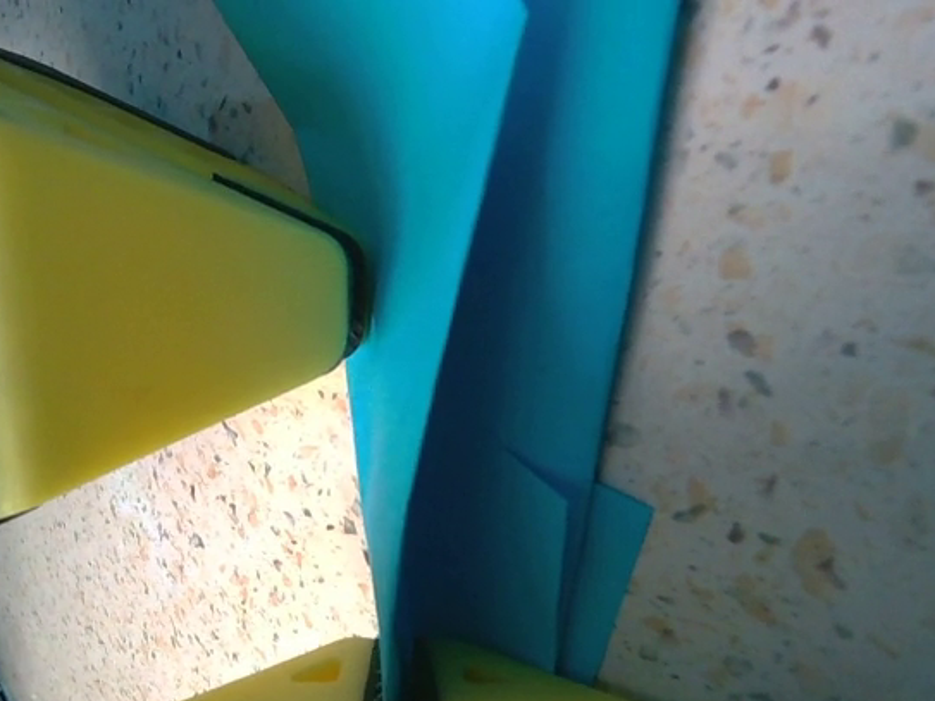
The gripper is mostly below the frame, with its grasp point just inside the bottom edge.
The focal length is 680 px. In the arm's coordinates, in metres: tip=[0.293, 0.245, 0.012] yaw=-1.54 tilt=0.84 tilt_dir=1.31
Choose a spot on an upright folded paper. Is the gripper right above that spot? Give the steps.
Upright folded paper: pixel (526, 345)
Going straight down, the gripper lands at: (432, 652)
Gap right in the image ≈ 0.017 m
Gap up in the image ≈ 0.046 m
Image right, in the arm's axes = (cos(yaw), sin(yaw)) = (cos(-1.54), sin(-1.54)) = (0.031, -1.000)
Image up, in the arm's axes = (-sin(yaw), cos(yaw)) = (1.000, 0.031)
Move = gap right * image right + gap up * image up = 0.017 * (0.031, -1.000) + 0.046 * (1.000, 0.031) = (0.047, -0.016) m
Goal = tip + move = (0.293, 0.245) + (0.047, -0.016) = (0.340, 0.229) m
Length of the move = sqrt(0.047^2 + (-0.016)^2) = 0.050 m
Lined up (within 0.02 m)? 0.050 >= 0.02, so no
